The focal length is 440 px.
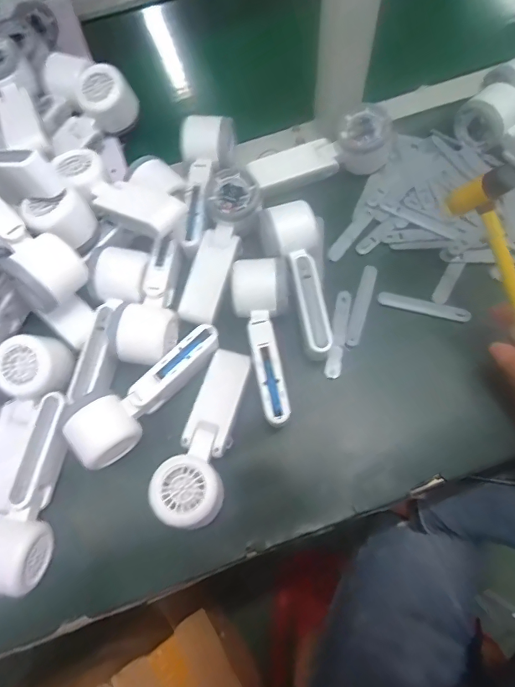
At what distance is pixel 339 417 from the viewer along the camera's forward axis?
0.439m

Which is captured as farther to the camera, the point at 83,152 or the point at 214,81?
the point at 214,81

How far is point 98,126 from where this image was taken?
1.655ft

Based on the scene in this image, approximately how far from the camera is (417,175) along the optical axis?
0.510 metres

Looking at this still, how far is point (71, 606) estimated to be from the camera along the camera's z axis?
43.8 centimetres

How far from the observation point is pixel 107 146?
0.528 m

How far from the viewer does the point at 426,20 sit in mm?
1370

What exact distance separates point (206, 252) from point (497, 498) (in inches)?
15.95

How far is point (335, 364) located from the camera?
45.2 centimetres

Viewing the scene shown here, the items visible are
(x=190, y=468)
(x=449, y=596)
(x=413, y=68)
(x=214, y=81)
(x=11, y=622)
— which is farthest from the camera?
(x=413, y=68)

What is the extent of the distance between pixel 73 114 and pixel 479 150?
0.471 meters

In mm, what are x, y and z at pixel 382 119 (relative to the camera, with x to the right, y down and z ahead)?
(135, -241, 477)

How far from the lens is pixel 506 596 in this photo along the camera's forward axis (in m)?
1.006

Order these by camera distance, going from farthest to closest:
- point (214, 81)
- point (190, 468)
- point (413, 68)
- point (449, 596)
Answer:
1. point (413, 68)
2. point (214, 81)
3. point (449, 596)
4. point (190, 468)

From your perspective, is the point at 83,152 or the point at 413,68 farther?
the point at 413,68

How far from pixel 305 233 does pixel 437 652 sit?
453 mm

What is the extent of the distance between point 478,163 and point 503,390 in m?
0.267

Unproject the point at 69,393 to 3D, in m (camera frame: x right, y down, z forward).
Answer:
(-0.177, 0.047, 0.417)

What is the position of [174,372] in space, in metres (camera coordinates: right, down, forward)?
(-0.078, 0.027, 0.415)

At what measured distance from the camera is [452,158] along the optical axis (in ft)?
1.698

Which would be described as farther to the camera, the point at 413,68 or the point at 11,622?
the point at 413,68

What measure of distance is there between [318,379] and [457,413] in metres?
0.139

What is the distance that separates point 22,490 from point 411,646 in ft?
1.356
